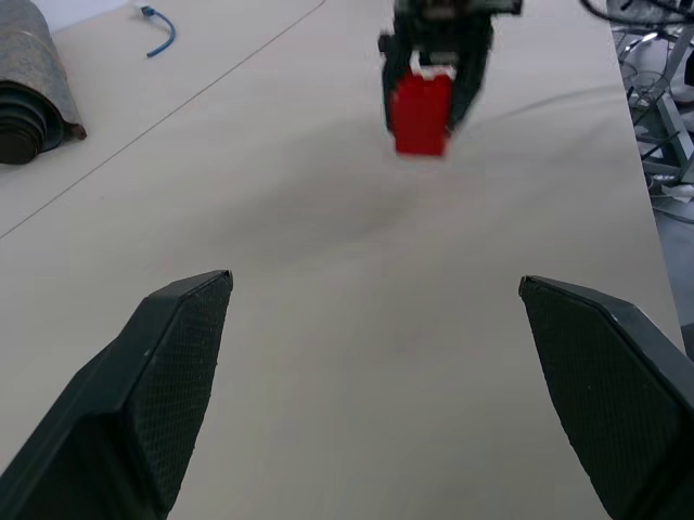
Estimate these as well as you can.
<question>For this image, determine the depth of point <564, 289>.
a) 3.4 inches
b) 6.7 inches
c) 4.8 inches
d) 2.4 inches</question>
<answer>a) 3.4 inches</answer>
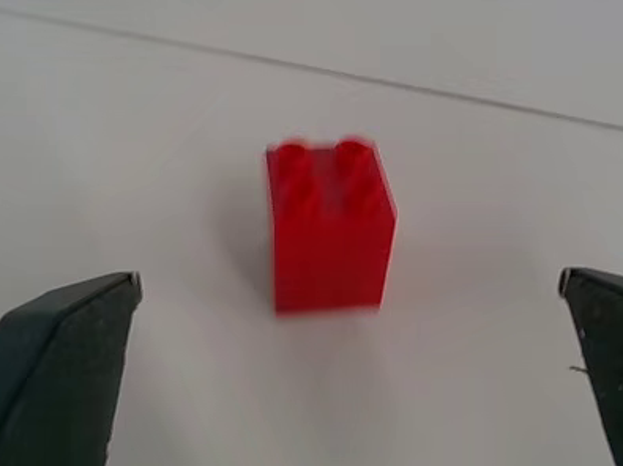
<question>For this image, determine the depth of point <270, 155>.
a) 6.6 inches
b) 31.3 inches
c) 68.0 inches
d) 14.4 inches</question>
<answer>a) 6.6 inches</answer>
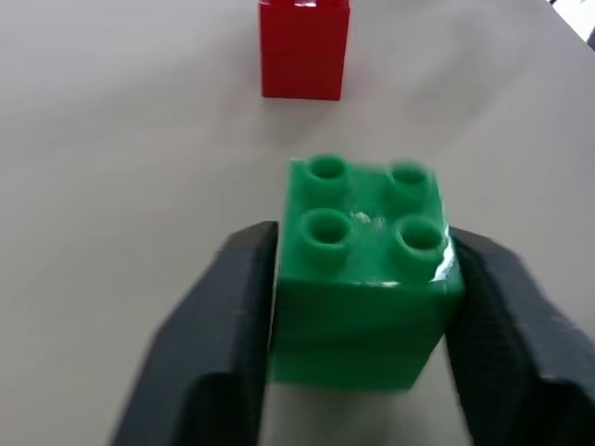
<question>For this image, determine the depth of point <395, 351>.
a) 3.5 inches
b) 2.5 inches
c) 1.8 inches</question>
<answer>a) 3.5 inches</answer>
